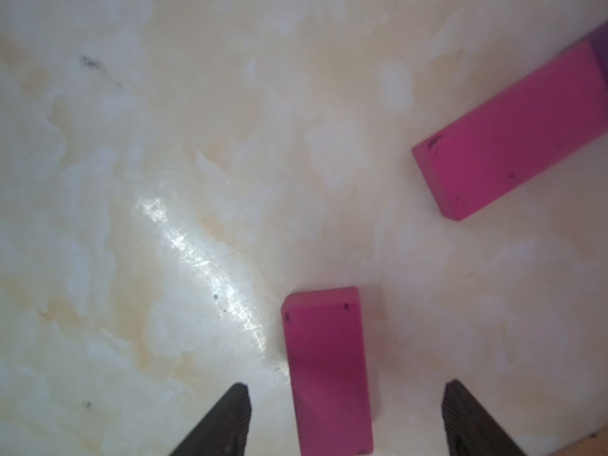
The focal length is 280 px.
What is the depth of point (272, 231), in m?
0.11
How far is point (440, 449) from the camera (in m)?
0.13
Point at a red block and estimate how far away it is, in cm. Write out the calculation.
Location: (321, 315)
Edges: (290, 378), (365, 370)
Size in pixels = sqrt((365 - 290)^2 + (378 - 370)^2) = 75 px
True size ≈ 2.8 cm
Depth = focal length * true size / size in pixels = 280 * 2.8 / 75 = 10.5 cm
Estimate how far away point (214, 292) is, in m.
0.12
